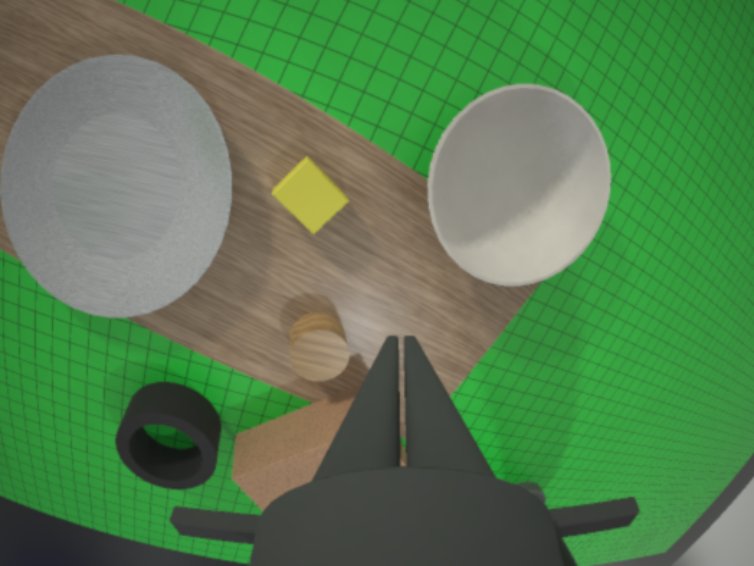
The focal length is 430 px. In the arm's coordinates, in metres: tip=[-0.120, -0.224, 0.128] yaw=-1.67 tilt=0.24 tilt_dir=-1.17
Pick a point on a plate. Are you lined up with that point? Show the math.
Plate: at (115, 186)
Where the gripper would land: (345, 219)
Gap right in the image: about -0.186 m
Gap up in the image: about 0.057 m
Image right, in the arm's axes = (cos(yaw), sin(yaw)) = (cos(-1.67), sin(-1.67)) = (-0.099, -0.995)
Image up, in the arm's axes = (-sin(yaw), cos(yaw)) = (0.995, -0.099)
Move = gap right * image right + gap up * image up = -0.186 * (-0.099, -0.995) + 0.057 * (0.995, -0.099) = (0.075, 0.179) m
New position = tip + move = (-0.120, -0.224) + (0.075, 0.179) = (-0.045, -0.045) m
Distance to move = sqrt(0.075^2 + 0.179^2) = 0.194 m
Lined up (within 0.02 m)? 0.194 >= 0.02, so no
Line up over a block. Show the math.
Block: at (310, 195)
Where the gripper would land: (345, 219)
Gap right in the image: about -0.027 m
Gap up in the image: about 0.028 m
Image right, in the arm's axes = (cos(yaw), sin(yaw)) = (cos(-1.67), sin(-1.67)) = (-0.099, -0.995)
Image up, in the arm's axes = (-sin(yaw), cos(yaw)) = (0.995, -0.099)
Move = gap right * image right + gap up * image up = -0.027 * (-0.099, -0.995) + 0.028 * (0.995, -0.099) = (0.031, 0.024) m
New position = tip + move = (-0.120, -0.224) + (0.031, 0.024) = (-0.089, -0.200) m
Distance to move = sqrt(0.031^2 + 0.024^2) = 0.039 m
Lined up already (within 0.02 m)? 0.039 >= 0.02, so no
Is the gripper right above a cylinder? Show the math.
Cylinder: at (318, 347)
Where the gripper would land: (345, 219)
Gap right in the image: about -0.033 m
Gap up in the image: about -0.098 m
Image right, in the arm's axes = (cos(yaw), sin(yaw)) = (cos(-1.67), sin(-1.67)) = (-0.099, -0.995)
Image up, in the arm's axes = (-sin(yaw), cos(yaw)) = (0.995, -0.099)
Move = gap right * image right + gap up * image up = -0.033 * (-0.099, -0.995) + (-0.098) * (0.995, -0.099) = (-0.094, 0.043) m
New position = tip + move = (-0.120, -0.224) + (-0.094, 0.043) = (-0.214, -0.181) m
Distance to move = sqrt((-0.094)^2 + 0.043^2) = 0.103 m
Lined up (within 0.02 m)? 0.103 >= 0.02, so no
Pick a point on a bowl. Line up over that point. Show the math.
Bowl: at (518, 185)
Where the gripper would land: (345, 219)
Gap right in the image: about 0.153 m
Gap up in the image: about 0.023 m
Image right, in the arm's axes = (cos(yaw), sin(yaw)) = (cos(-1.67), sin(-1.67)) = (-0.099, -0.995)
Image up, in the arm's axes = (-sin(yaw), cos(yaw)) = (0.995, -0.099)
Move = gap right * image right + gap up * image up = 0.153 * (-0.099, -0.995) + 0.023 * (0.995, -0.099) = (0.008, -0.155) m
New position = tip + move = (-0.120, -0.224) + (0.008, -0.155) = (-0.112, -0.379) m
Distance to move = sqrt(0.008^2 + (-0.155)^2) = 0.155 m
Lined up already (within 0.02 m)? 0.155 >= 0.02, so no
